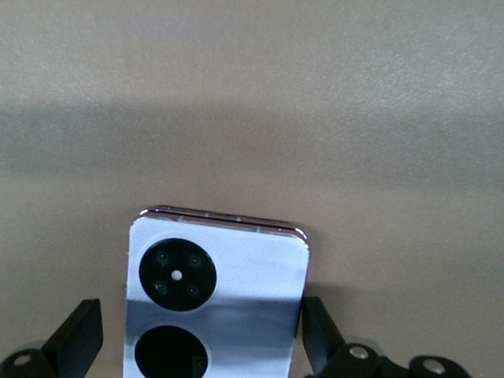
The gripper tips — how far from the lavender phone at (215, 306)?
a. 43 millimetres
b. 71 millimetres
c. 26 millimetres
c
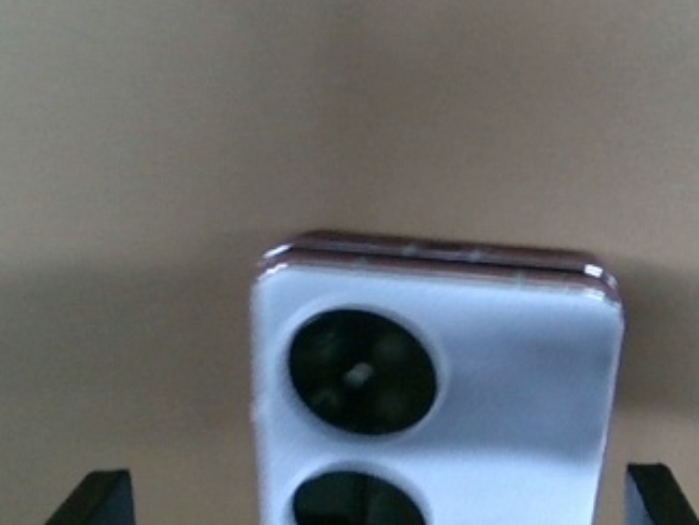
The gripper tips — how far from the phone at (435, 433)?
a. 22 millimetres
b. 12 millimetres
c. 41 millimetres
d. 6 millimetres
a
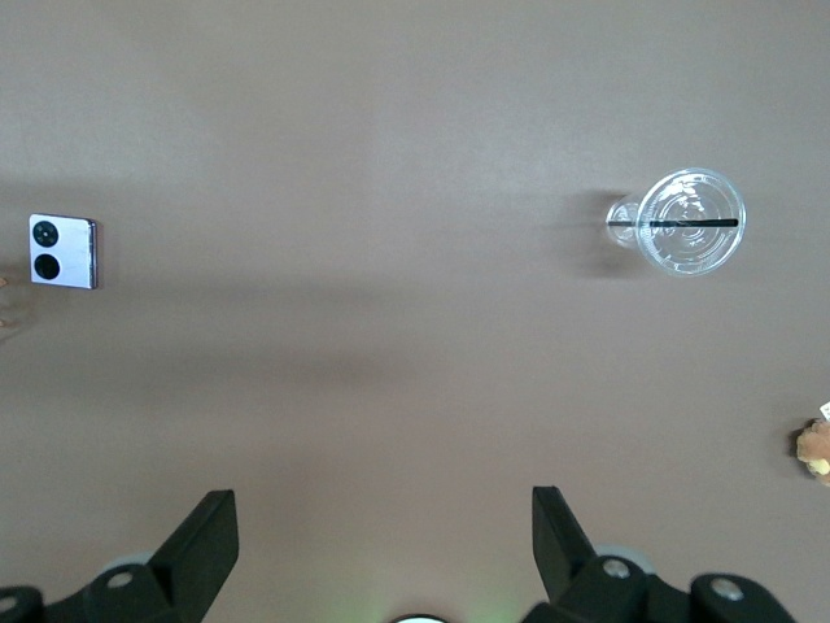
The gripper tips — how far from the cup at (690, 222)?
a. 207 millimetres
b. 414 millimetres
b
